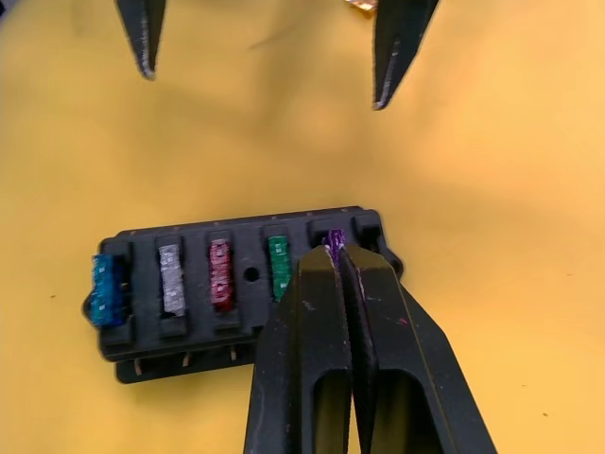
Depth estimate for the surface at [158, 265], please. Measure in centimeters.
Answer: Roughly 11.3 cm.
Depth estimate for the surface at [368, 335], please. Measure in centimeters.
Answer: Roughly 6.3 cm.
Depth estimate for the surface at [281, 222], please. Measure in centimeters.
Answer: Roughly 12.3 cm.
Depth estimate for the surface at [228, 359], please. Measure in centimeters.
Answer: Roughly 11.8 cm.
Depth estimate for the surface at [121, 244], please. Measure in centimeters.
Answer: Roughly 11.3 cm.
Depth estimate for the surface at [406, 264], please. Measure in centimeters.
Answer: Roughly 13.4 cm.
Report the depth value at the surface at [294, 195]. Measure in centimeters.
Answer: Approximately 14.3 cm.
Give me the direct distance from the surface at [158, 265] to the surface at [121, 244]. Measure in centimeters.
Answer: That's roughly 1.3 cm.
